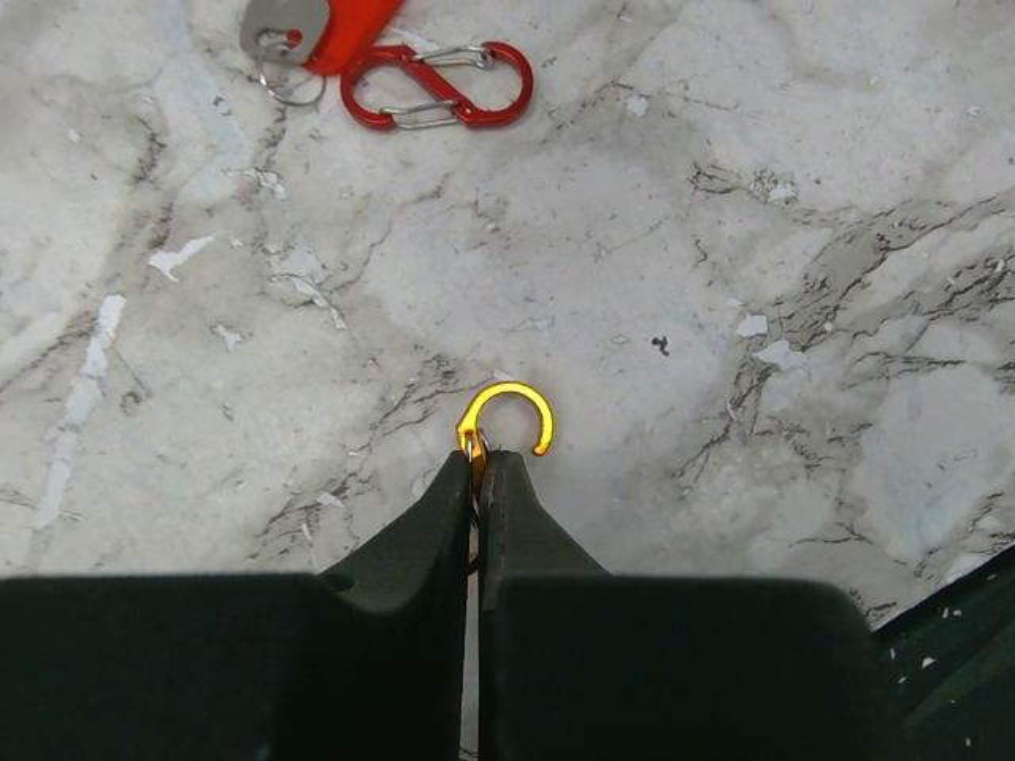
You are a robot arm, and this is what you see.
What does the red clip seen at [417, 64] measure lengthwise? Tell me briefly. It's 5.1 cm long.
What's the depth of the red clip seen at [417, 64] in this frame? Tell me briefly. Approximately 16.4 cm.
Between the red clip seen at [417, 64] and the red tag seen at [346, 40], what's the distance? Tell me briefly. My estimate is 2.1 cm.
